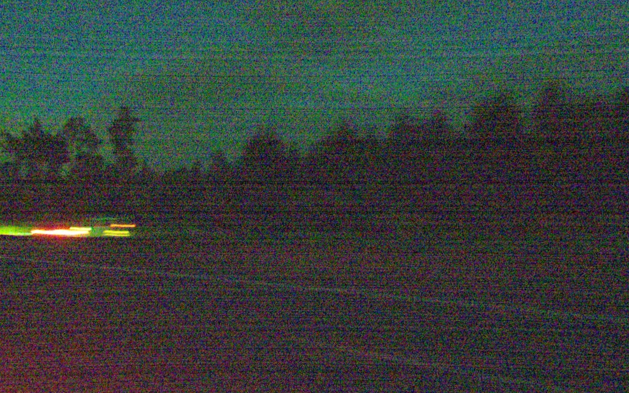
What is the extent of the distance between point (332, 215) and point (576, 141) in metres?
21.4

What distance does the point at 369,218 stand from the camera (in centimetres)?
4430

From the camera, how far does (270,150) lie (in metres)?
77.3

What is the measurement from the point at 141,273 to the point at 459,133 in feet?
173

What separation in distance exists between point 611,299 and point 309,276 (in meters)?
6.01

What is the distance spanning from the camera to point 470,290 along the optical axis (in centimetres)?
986

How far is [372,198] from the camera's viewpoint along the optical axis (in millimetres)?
57483

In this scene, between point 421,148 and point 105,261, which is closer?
point 105,261

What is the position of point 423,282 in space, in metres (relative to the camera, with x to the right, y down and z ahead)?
(2.13, 1.65, 10.49)

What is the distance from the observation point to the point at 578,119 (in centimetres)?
4848

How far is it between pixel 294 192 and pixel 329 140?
27.5 ft

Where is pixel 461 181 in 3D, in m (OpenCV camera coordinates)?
(14.03, -1.40, 51.52)

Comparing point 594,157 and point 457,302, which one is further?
point 594,157

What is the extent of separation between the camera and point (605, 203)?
44.3 m

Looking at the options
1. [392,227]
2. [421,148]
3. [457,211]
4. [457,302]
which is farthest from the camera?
[421,148]

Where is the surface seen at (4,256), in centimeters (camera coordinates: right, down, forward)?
(-1338, 253, 2163)

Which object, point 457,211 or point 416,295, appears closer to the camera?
point 416,295

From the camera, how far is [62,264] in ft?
56.3

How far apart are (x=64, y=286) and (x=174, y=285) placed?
2.58 metres

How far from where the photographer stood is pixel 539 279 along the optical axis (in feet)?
30.5

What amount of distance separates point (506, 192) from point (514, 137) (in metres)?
5.56

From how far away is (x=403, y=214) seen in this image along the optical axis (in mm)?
40801

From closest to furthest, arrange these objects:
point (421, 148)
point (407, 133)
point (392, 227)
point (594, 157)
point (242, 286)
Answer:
point (242, 286) < point (392, 227) < point (594, 157) < point (421, 148) < point (407, 133)
